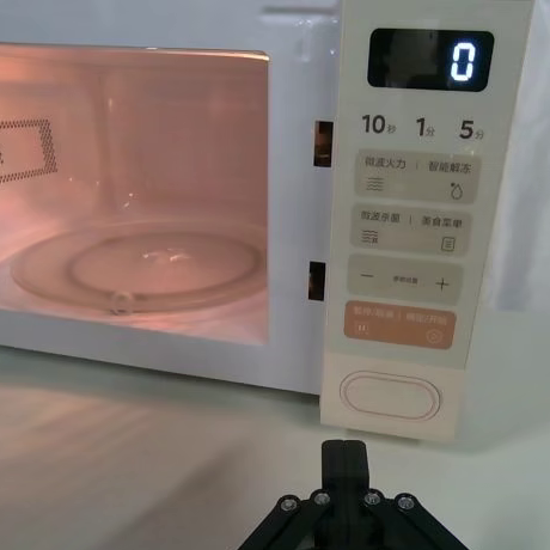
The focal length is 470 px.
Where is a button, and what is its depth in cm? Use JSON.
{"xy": [391, 398], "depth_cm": 27.0}
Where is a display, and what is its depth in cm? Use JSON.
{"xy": [431, 61], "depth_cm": 20.3}
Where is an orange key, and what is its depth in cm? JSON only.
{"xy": [401, 327], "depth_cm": 25.2}
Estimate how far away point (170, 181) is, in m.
0.533
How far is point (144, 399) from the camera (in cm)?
32.0
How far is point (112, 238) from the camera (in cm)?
46.3
